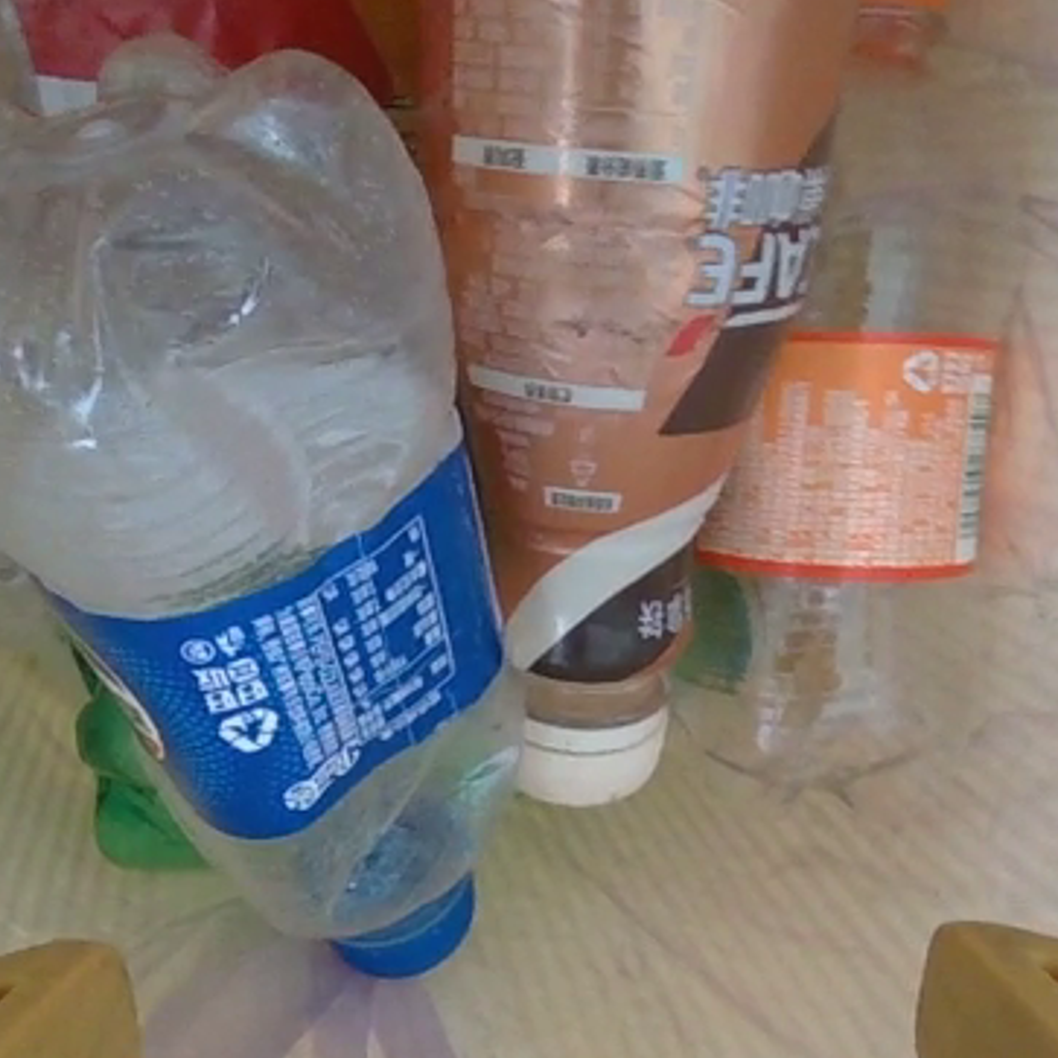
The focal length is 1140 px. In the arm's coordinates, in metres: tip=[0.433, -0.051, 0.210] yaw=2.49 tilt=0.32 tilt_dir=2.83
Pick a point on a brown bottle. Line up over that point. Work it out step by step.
Brown bottle: at (590, 316)
Going straight down, the gripper lands at: (387, 697)
Error right in the picture ≈ 0.032 m
Error up in the picture ≈ 0.044 m
Picture right, in the arm's axes = (cos(yaw), sin(yaw)) = (cos(2.49), sin(2.49)) = (-0.795, 0.606)
Picture up, in the arm's axes = (-sin(yaw), cos(yaw)) = (-0.606, -0.795)
Move = error right × picture right + error up × picture up = 0.032 × (-0.795, 0.606) + 0.044 × (-0.606, -0.795) = (-0.052, -0.016) m
Target = tip + move = (0.433, -0.051) + (-0.052, -0.016) = (0.381, -0.067) m
Length of the move = √((-0.052)² + (-0.016)²) = 0.054 m
Lined up before moving (within 0.02 m)? 0.054 ≥ 0.02, so no
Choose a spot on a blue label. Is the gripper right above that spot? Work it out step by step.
Blue label: at (304, 689)
Going straight down, the gripper lands at: (387, 697)
Error right in the picture ≈ -0.011 m
Error up in the picture ≈ 0.004 m
Picture right, in the arm's axes = (cos(yaw), sin(yaw)) = (cos(2.49), sin(2.49)) = (-0.795, 0.606)
Picture up, in the arm's axes = (-sin(yaw), cos(yaw)) = (-0.606, -0.795)
Move = error right × picture right + error up × picture up = -0.011 × (-0.795, 0.606) + 0.004 × (-0.606, -0.795) = (0.006, -0.010) m
Target = tip + move = (0.433, -0.051) + (0.006, -0.010) = (0.439, -0.061) m
Length of the move = √(0.006² + (-0.010)²) = 0.012 m
Lined up (within 0.02 m)? 0.012 < 0.02, so yes
